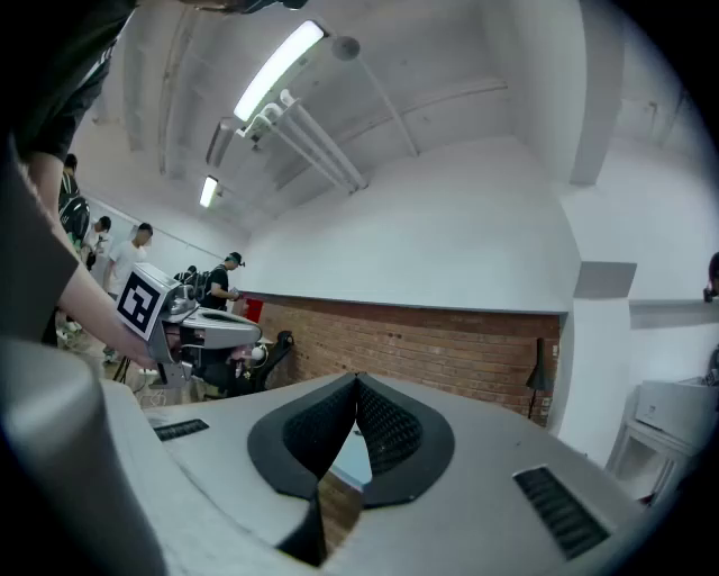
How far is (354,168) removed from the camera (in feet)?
5.462

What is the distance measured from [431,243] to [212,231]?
516.6cm

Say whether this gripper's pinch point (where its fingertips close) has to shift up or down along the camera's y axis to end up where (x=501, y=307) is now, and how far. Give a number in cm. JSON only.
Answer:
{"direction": "down", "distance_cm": 5.7}

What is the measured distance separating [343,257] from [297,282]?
756 millimetres

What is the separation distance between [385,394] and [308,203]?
3140 mm

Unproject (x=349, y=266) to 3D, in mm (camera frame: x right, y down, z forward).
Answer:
(-98, -196, 1558)

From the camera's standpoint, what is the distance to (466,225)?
3.304ft

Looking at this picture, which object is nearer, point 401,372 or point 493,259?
point 493,259

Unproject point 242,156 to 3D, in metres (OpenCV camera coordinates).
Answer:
(-1.751, -1.928, 1.837)

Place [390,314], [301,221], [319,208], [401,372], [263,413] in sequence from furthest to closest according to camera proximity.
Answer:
[301,221] → [319,208] → [390,314] → [401,372] → [263,413]

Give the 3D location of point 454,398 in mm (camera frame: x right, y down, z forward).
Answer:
(48, 58, 72)

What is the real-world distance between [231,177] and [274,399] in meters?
3.644

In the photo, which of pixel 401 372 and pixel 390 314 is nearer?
pixel 401 372

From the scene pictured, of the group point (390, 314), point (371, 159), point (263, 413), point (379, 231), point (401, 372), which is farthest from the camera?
point (371, 159)

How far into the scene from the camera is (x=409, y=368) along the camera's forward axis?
1086mm

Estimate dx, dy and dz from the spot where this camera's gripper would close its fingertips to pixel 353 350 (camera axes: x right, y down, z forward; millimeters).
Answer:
(-55, 489, 1300)

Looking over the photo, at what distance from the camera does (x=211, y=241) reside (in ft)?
11.651

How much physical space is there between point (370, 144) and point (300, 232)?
1546 mm

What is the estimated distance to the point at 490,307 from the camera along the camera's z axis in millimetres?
801

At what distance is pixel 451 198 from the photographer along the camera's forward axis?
1135 mm

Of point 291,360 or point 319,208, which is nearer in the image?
point 291,360

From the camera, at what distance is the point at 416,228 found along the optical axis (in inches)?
49.14

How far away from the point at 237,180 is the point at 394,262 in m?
3.152

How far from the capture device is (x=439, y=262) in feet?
3.470

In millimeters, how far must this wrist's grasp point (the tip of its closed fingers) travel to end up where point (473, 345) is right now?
1100

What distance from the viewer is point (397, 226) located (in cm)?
137.1

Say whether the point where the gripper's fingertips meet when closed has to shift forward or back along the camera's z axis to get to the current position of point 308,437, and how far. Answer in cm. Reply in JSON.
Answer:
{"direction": "back", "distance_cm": 4.3}
